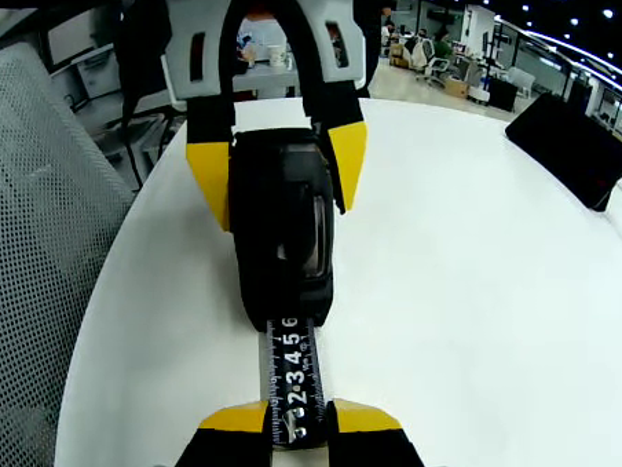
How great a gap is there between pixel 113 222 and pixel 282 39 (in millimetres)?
1093

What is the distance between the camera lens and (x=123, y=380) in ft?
0.376

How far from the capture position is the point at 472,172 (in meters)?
0.297

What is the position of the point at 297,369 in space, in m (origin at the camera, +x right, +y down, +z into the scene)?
(-0.005, 0.060, 0.119)

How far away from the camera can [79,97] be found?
95.2 cm

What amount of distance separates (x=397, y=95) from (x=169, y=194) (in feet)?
12.112

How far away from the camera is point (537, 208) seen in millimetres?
258

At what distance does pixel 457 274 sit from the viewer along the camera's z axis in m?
0.181

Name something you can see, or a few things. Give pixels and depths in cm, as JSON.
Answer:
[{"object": "black tape measure", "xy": [281, 237], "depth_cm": 11.7}, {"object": "blade", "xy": [291, 368], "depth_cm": 12.0}]

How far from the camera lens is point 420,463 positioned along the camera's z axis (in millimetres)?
59

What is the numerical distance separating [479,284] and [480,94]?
5005 mm

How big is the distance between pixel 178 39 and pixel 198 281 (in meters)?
0.138

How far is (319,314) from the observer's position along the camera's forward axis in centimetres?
13.7

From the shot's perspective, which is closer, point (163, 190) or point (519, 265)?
point (519, 265)

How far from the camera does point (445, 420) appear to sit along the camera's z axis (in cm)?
10.9

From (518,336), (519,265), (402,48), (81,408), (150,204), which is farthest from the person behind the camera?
(402,48)

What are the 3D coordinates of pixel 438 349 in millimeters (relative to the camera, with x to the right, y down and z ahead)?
(70, 60, 139)

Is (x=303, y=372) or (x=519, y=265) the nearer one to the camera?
(x=303, y=372)
